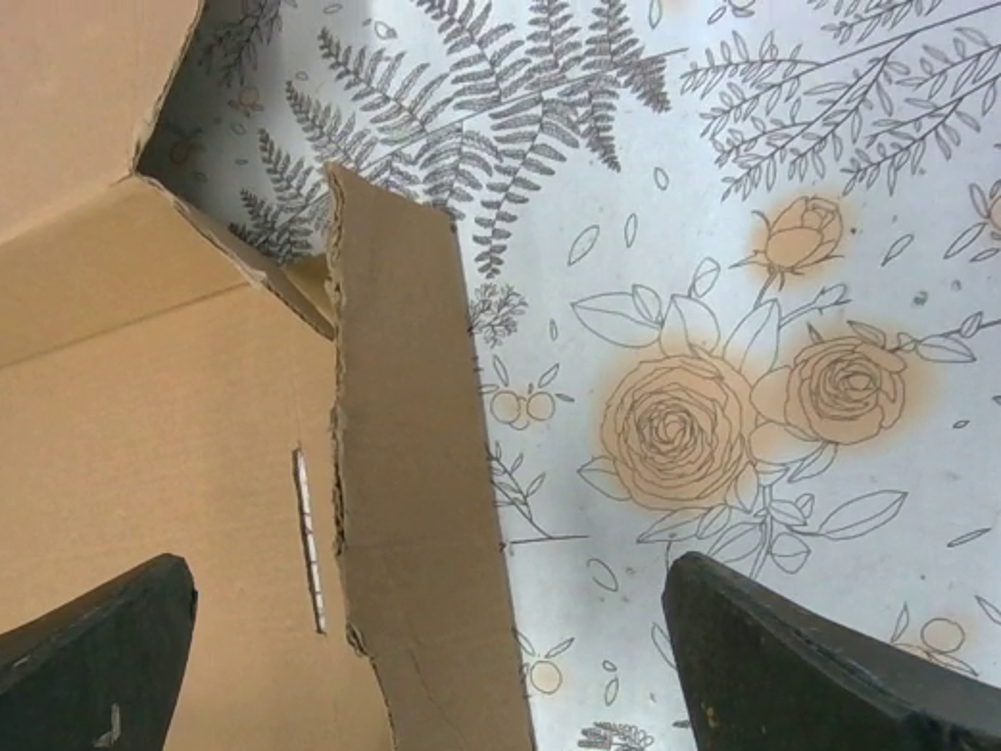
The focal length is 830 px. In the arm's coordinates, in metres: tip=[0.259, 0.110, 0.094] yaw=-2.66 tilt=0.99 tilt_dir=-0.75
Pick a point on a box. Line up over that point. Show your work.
Box: pixel (25, 385)
Where the gripper would land: (581, 546)
Offset right in the image ≈ -0.224 m
Offset up in the image ≈ 0.059 m
Image right, in the arm's axes = (cos(yaw), sin(yaw)) = (cos(-2.66), sin(-2.66)) = (-0.886, -0.463)
Image up, in the arm's axes = (-sin(yaw), cos(yaw)) = (0.463, -0.886)
Move = offset right × image right + offset up × image up = -0.224 × (-0.886, -0.463) + 0.059 × (0.463, -0.886) = (0.226, 0.051) m
Target = tip + move = (0.259, 0.110) + (0.226, 0.051) = (0.485, 0.161) m
Length of the move = √(0.226² + 0.051²) = 0.232 m
Lined up before moving (within 0.02 m)? 0.232 ≥ 0.02, so no
